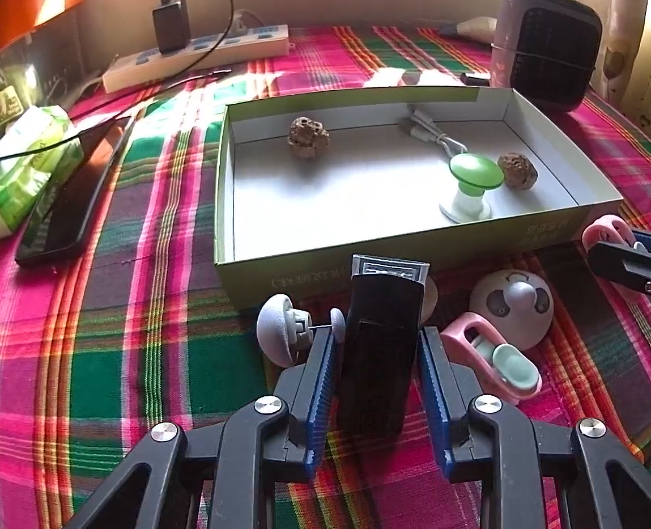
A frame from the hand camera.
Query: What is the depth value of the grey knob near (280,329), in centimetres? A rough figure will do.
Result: about 11 cm
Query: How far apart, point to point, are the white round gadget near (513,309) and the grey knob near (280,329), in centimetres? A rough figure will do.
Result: about 10 cm
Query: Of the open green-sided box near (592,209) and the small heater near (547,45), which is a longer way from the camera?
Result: the small heater
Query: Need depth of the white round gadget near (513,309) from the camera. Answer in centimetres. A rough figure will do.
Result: about 14 cm
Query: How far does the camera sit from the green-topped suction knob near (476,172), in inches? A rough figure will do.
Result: about 7 in
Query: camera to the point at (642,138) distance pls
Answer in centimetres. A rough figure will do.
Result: about 29 cm
